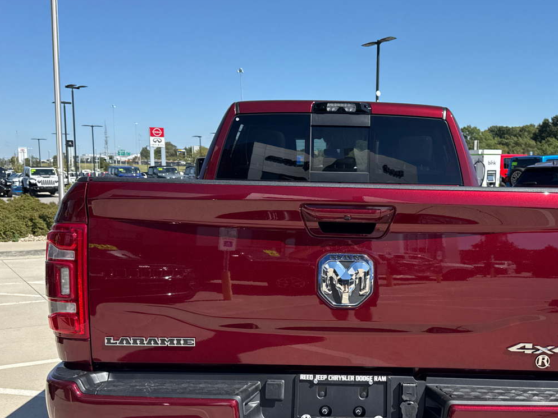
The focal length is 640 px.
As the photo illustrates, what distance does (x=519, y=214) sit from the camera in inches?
92.4

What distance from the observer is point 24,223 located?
1695 cm

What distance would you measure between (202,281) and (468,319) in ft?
3.36

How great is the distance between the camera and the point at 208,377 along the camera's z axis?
2539 mm

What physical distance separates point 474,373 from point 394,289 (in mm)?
491

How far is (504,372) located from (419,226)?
0.69 meters

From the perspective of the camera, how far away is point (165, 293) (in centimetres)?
248

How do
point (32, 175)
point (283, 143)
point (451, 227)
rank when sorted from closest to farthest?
1. point (451, 227)
2. point (283, 143)
3. point (32, 175)

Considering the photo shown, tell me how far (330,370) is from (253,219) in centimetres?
68

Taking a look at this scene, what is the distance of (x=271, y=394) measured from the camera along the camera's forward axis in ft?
8.16

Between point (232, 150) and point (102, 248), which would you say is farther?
point (232, 150)

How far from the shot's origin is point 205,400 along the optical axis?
2.40 m

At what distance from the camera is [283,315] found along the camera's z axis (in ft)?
8.05

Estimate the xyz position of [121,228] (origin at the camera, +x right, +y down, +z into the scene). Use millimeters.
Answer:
(-593, 78, 2502)

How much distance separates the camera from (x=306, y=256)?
2424mm

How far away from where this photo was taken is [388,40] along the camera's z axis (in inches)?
1294

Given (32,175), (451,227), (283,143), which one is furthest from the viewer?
(32,175)

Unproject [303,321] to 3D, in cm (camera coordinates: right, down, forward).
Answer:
(9, 43, 245)

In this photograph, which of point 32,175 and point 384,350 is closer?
point 384,350

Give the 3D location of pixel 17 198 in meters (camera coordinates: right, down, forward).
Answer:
(-8.25, -0.28, 21.34)

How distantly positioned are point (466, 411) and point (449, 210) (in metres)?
0.76

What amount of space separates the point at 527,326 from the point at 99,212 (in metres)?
1.69
